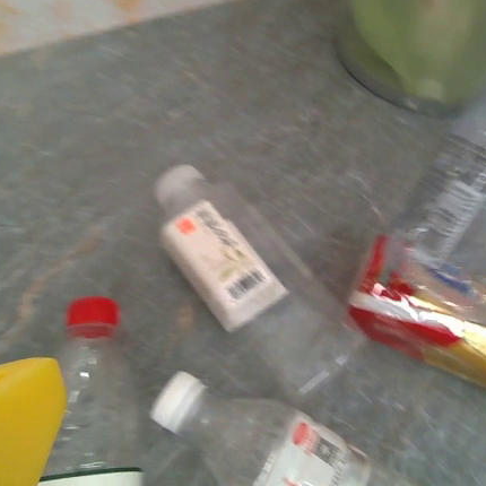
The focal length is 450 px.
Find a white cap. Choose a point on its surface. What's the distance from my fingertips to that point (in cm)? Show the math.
Where the fingertips would meet: pixel (283, 380), depth ≈ 9.4 cm
White cap: pixel (179, 395), depth ≈ 25.5 cm
Ahead = object depth − fingertip depth = 25.5 − 9.4 = 16.1 cm
Right of the fingertips ≈ -5.8 cm
Down from the fingertips ≈ 6.9 cm
Total distance = √(ahead² + right² + down²) = √(16.1² + (-5.8)² + 6.9²) = 18.5 cm
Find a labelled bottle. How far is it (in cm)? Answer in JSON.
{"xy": [96, 451], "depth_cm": 22.6}
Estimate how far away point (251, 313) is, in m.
0.322
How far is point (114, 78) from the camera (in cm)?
45.4
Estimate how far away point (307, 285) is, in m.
0.358
